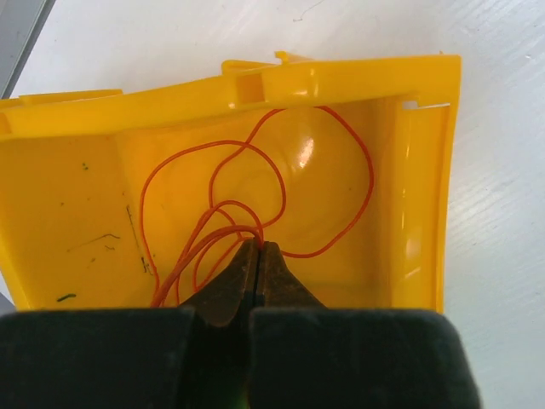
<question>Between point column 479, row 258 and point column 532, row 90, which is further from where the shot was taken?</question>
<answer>Point column 479, row 258</answer>
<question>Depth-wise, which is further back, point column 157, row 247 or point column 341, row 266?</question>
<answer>Point column 157, row 247</answer>
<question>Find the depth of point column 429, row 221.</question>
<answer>Approx. 4.9 inches</answer>
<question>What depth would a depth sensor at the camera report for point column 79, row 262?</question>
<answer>Approx. 6.4 inches</answer>
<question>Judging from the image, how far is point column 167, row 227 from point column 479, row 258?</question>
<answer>Approx. 6.7 inches</answer>
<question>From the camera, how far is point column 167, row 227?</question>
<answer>Approx. 7.9 inches</answer>
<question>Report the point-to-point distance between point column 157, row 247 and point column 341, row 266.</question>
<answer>Approx. 4.4 inches</answer>
